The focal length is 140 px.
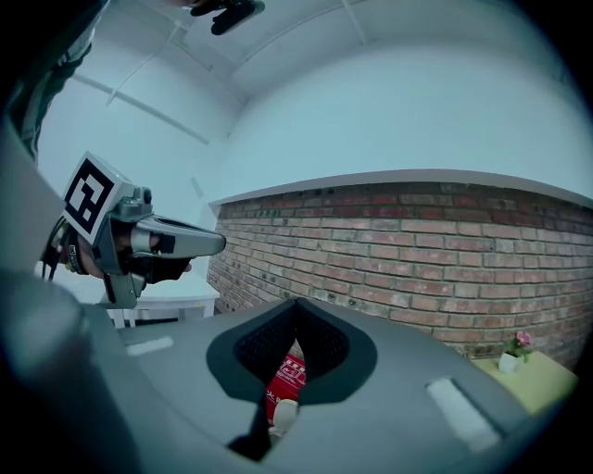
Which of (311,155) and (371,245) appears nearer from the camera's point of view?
(371,245)

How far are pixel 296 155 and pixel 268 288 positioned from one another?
0.777 metres

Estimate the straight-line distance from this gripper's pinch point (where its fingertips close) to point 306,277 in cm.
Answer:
59.6

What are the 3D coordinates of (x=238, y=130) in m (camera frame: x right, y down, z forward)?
(-0.669, -1.165, 1.319)

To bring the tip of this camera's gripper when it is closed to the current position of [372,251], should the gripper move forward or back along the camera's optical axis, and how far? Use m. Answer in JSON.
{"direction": "forward", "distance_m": 0.427}

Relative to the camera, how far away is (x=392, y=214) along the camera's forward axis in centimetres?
51.6

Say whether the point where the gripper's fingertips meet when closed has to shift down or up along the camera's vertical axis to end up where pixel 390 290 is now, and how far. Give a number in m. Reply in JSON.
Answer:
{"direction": "down", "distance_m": 0.174}

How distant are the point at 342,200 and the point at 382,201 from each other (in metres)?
0.186

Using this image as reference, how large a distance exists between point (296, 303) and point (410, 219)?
59.6 cm

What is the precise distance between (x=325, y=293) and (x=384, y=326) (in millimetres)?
592

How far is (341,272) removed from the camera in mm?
585

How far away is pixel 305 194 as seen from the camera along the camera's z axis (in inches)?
31.14

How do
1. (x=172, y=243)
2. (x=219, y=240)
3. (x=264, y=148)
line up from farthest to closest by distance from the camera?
(x=264, y=148), (x=219, y=240), (x=172, y=243)

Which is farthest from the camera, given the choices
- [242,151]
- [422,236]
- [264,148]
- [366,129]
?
[242,151]

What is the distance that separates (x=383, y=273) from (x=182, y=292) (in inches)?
38.20

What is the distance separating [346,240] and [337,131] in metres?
0.525

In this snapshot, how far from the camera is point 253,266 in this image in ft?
2.957

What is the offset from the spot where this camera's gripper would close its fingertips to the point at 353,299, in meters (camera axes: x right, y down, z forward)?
(0.243, 0.231, 0.423)

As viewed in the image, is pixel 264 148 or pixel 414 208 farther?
pixel 264 148

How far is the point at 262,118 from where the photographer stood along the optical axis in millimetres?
1059

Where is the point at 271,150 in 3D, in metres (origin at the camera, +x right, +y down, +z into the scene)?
(-0.165, -0.534, 0.832)

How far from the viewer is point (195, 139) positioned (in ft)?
3.742

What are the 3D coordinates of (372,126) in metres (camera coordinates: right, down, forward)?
(0.333, -0.466, 0.484)

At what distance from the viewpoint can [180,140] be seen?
101.2cm

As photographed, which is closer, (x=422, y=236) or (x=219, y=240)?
(x=219, y=240)

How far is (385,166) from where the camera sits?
0.433 meters

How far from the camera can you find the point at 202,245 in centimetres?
14.4
